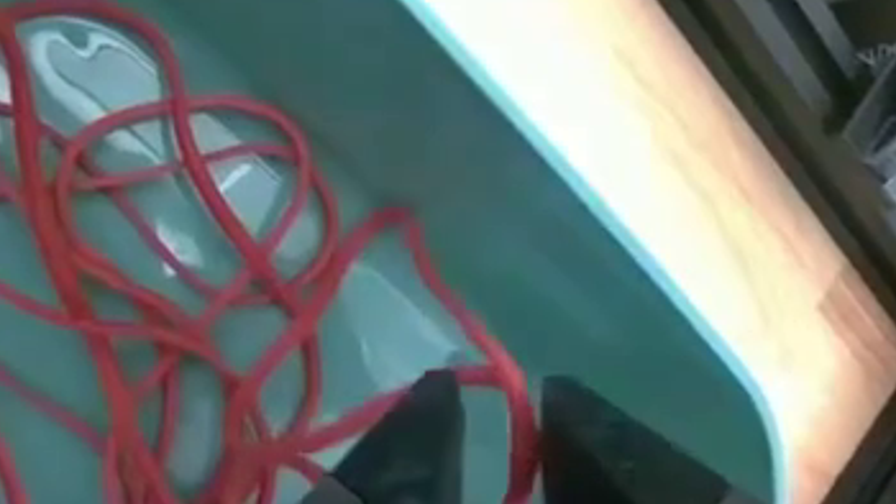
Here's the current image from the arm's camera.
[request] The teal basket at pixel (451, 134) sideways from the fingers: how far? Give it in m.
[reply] left 0.008
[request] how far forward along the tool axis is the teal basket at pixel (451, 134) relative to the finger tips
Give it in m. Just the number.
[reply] 0.022
